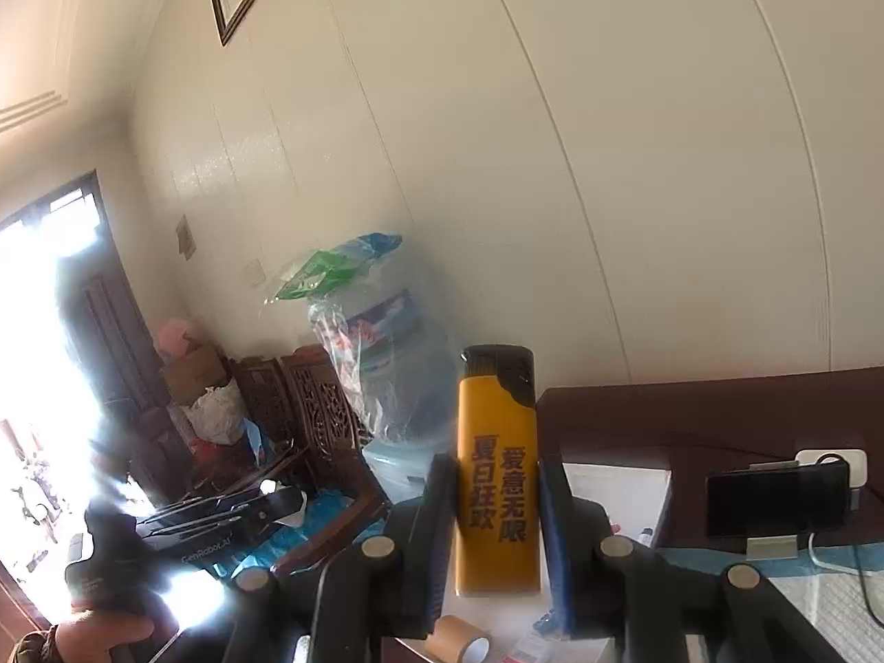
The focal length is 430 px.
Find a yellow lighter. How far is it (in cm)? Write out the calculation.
Location: (496, 474)
Endpoints: (459, 470), (537, 470)
Apparent span = 537 - 459 = 78 px
True span ≈ 2.1 cm
Distance = focal length · true span / apparent span = 430 · 2.1 / 78 = 11.6 cm
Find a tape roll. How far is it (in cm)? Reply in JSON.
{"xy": [459, 642], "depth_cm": 32.7}
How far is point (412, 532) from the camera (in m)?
0.085
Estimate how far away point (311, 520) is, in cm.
130.7
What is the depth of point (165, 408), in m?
2.098
